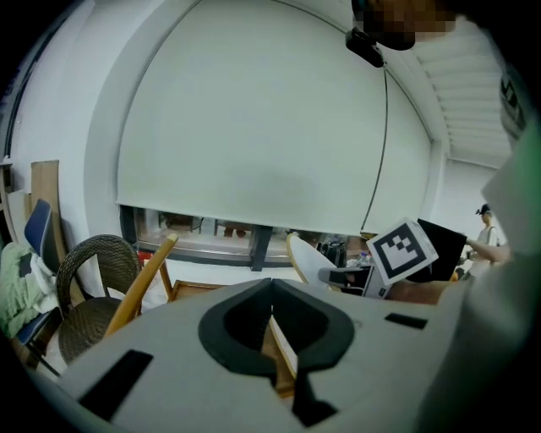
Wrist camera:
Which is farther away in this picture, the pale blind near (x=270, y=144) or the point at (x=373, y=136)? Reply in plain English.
The point at (x=373, y=136) lies farther out.
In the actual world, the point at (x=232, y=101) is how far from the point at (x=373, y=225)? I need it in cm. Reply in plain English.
Estimated: 142 centimetres.
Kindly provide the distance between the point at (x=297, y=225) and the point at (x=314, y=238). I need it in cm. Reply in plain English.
About 53 centimetres.
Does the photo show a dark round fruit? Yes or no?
No.
